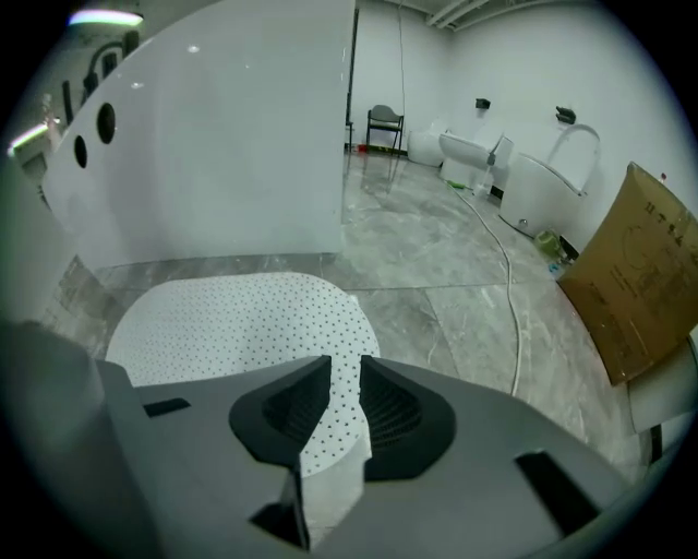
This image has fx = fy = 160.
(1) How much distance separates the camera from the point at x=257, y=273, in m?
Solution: 0.38
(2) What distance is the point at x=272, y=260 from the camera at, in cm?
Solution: 42
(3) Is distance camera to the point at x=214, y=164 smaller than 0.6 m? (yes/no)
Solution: yes
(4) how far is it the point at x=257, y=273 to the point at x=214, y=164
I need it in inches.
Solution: 11
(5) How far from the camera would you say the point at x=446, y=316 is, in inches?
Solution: 13
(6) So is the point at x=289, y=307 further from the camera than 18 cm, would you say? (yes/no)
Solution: yes
